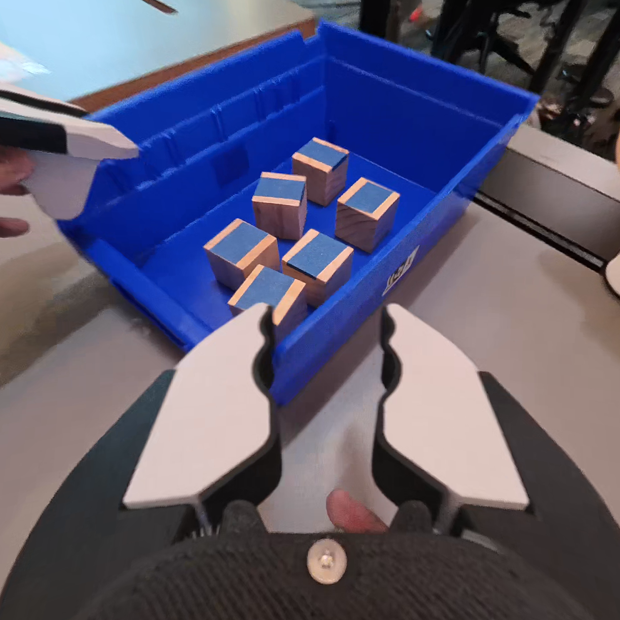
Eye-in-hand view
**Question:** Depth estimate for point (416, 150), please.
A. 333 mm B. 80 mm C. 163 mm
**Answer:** A

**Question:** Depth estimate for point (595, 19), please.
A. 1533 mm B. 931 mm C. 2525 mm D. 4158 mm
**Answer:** C

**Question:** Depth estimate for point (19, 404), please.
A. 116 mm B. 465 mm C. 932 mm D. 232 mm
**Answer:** D

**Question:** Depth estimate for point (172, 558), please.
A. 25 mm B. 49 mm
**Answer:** B

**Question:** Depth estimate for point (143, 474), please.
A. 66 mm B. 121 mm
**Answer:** A

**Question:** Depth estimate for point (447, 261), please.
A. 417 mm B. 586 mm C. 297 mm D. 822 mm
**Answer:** C

